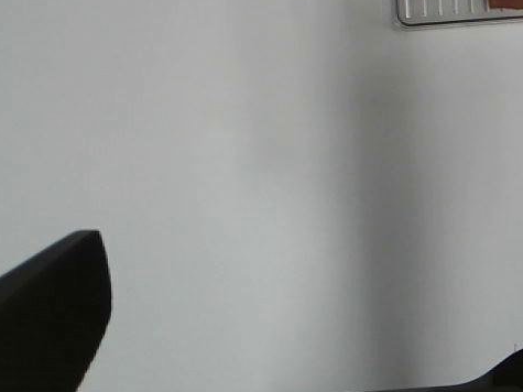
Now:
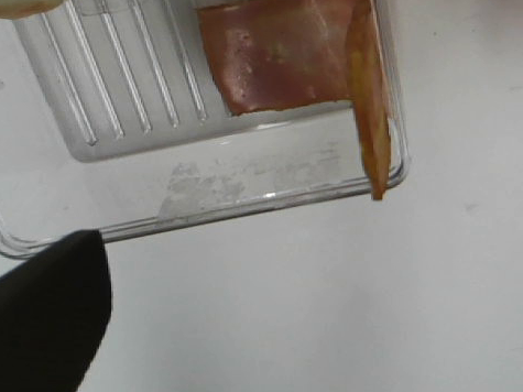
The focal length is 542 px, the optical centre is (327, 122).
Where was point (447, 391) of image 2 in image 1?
out of view
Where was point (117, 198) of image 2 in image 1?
[413, 55]
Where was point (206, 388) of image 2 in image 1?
[434, 207]
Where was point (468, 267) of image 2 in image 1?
out of view
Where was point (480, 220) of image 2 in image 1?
out of view
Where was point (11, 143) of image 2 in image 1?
[366, 12]
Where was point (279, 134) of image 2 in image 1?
[513, 28]
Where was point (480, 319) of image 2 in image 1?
out of view
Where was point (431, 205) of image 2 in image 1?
out of view
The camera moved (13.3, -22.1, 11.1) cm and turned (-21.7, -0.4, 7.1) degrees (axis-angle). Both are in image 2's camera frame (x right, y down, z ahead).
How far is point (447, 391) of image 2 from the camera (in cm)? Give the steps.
In image 1: out of view, so can't triangulate
Depth: about 27.0 cm
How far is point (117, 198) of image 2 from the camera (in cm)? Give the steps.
In image 1: (413, 55)
Lens distortion: small
Without the rotation = (413, 55) rotated by (21.7, 0.4, -7.1) degrees = (405, -188)
Disparity in y = -188 - 198 = -386 px
Pixels from centre = -188 - 122 = -310 px
Depth = (focal length * move down - pixels from centre * move ahead) / disparity = (542 * (-22.1) - (-310) * 11.1) / (-386) = (-11978.2 - (-3441)) / (-386) = -8537.2 / (-386) = 22.1 cm
